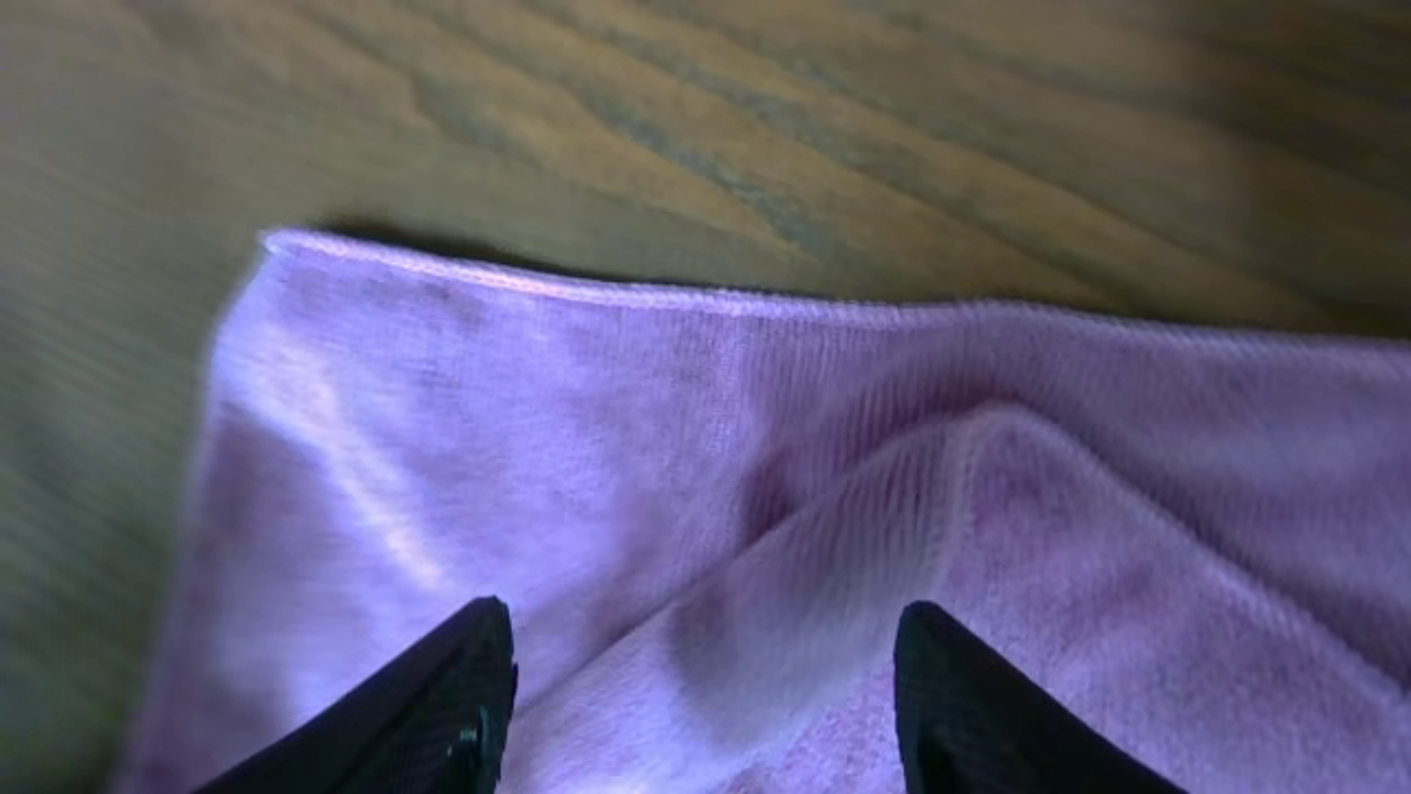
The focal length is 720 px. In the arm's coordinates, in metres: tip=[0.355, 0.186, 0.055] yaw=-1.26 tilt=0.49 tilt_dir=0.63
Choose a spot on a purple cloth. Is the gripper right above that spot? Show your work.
Purple cloth: at (713, 470)
Spot straight below the gripper: (749, 560)
Gap right in the image ~ -0.007 m
Gap up in the image ~ 0.019 m
Image right, in the arm's axes = (cos(yaw), sin(yaw)) = (cos(-1.26), sin(-1.26)) = (0.306, -0.952)
Image up, in the arm's axes = (-sin(yaw), cos(yaw)) = (0.952, 0.306)
Move = gap right * image right + gap up * image up = -0.007 * (0.306, -0.952) + 0.019 * (0.952, 0.306) = (0.016, 0.012) m
Target = tip + move = (0.355, 0.186) + (0.016, 0.012) = (0.371, 0.198) m
Length of the move = sqrt(0.016**2 + 0.012**2) = 0.02000 m
Lined up (within 0.02 m)? 0.02000 >= 0.02, so no
